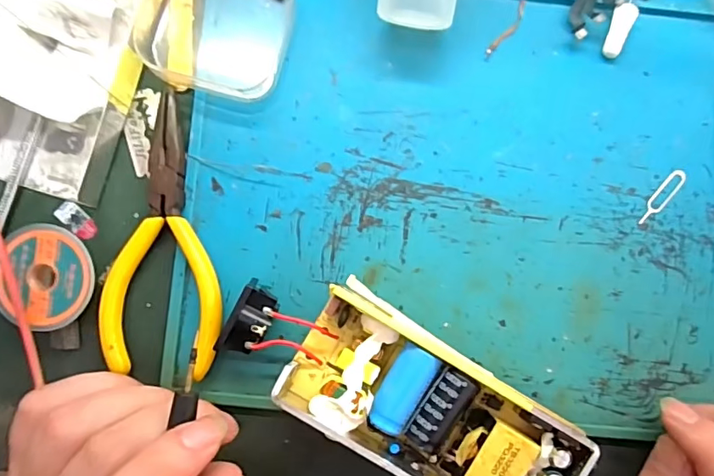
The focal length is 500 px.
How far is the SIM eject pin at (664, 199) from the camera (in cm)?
24.0
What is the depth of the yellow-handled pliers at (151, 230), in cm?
22.5
